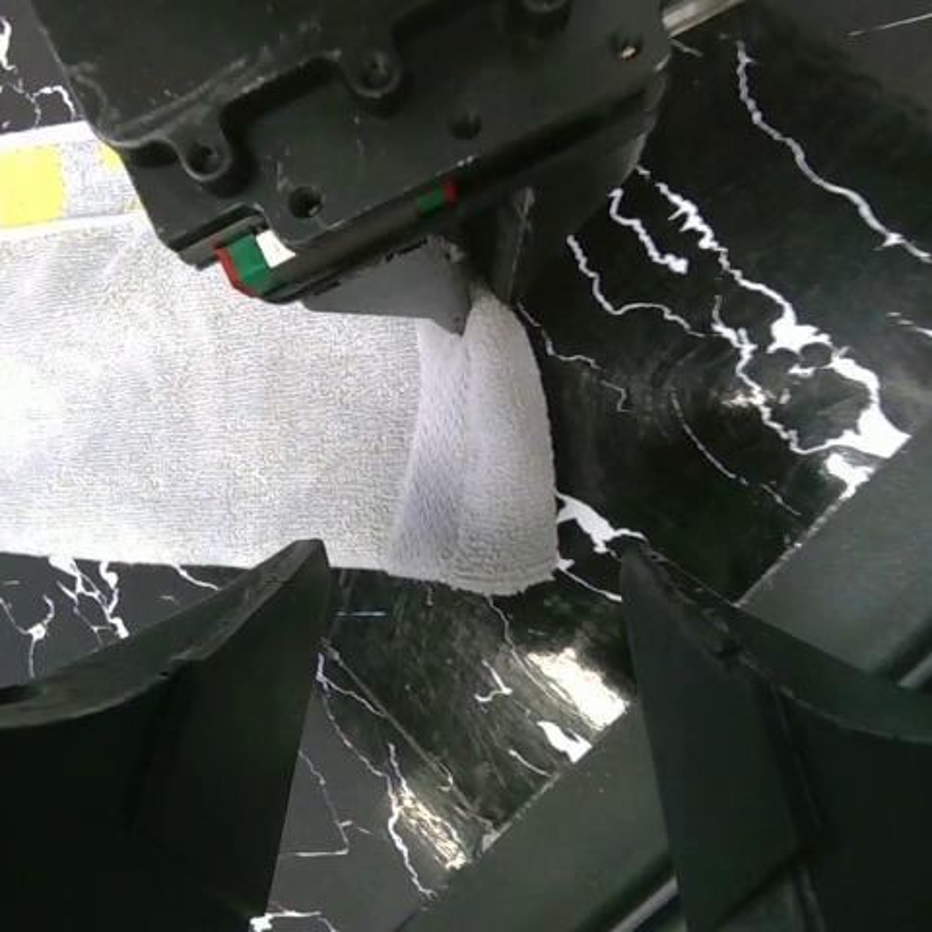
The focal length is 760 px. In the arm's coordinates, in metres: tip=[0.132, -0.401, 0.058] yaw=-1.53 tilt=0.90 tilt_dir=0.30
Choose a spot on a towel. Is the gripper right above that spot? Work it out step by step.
Towel: pixel (74, 393)
Where the gripper would land: (519, 553)
Gap right in the image ≈ -0.149 m
Gap up in the image ≈ 0.042 m
Image right, in the arm's axes = (cos(yaw), sin(yaw)) = (cos(-1.53), sin(-1.53)) = (0.041, -0.999)
Image up, in the arm's axes = (-sin(yaw), cos(yaw)) = (0.999, 0.041)
Move = gap right · image right + gap up · image up = -0.149 · (0.041, -0.999) + 0.042 · (0.999, 0.041) = (0.036, 0.151) m
Target = tip + move = (0.132, -0.401) + (0.036, 0.151) = (0.168, -0.250) m
Distance to move = √(0.036² + 0.151²) = 0.155 m
Lined up (within 0.02 m)? 0.155 ≥ 0.02, so no
